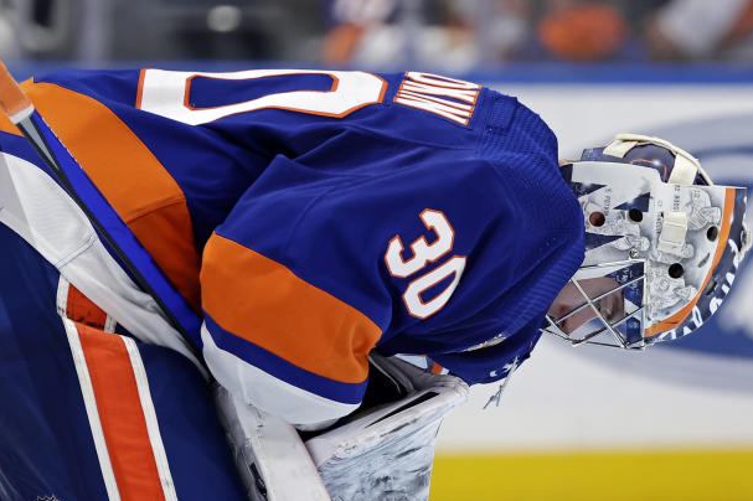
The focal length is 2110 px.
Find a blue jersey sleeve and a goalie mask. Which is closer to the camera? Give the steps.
Blue jersey sleeve: pixel (352, 277), depth ≈ 209.2 cm
Goalie mask: pixel (649, 246), depth ≈ 245.1 cm
Compare the depths: 209.2 < 245.1
Closer to the camera: blue jersey sleeve
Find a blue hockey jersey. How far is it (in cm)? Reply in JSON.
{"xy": [299, 217], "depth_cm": 207.1}
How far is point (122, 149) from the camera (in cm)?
218.8
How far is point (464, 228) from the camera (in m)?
2.12
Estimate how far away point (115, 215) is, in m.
2.17
